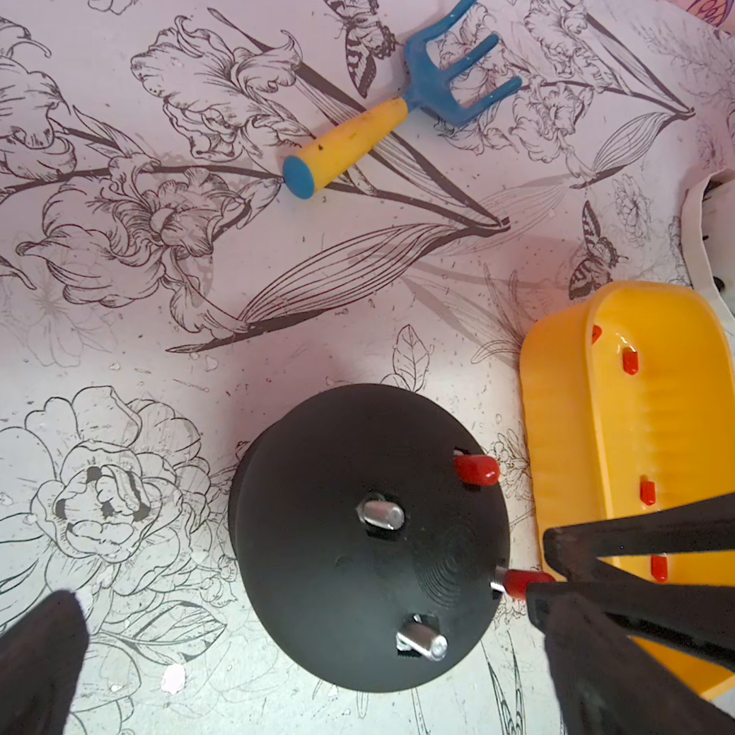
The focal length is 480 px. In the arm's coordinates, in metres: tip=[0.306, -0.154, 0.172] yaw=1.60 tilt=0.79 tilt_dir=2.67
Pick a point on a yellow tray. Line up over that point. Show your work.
Yellow tray: pixel (617, 429)
Where the gripper would land: (177, 523)
Offset right in the image ~ 0.347 m
Offset up in the image ~ 0.049 m
Image right, in the arm's axes = (cos(yaw), sin(yaw)) = (cos(1.60), sin(1.60)) = (-0.029, 1.000)
Image up, in the arm's axes = (-sin(yaw), cos(yaw)) = (-1.000, -0.029)
Move = offset right * image right + offset up * image up = 0.347 * (-0.029, 1.000) + 0.049 * (-1.000, -0.029) = (-0.059, 0.346) m
New position = tip + move = (0.306, -0.154) + (-0.059, 0.346) = (0.247, 0.192) m
Length of the move = sqrt((-0.059)**2 + 0.346**2) = 0.351 m
Lined up before the move (within 0.02 m)? 0.351 >= 0.02, so no
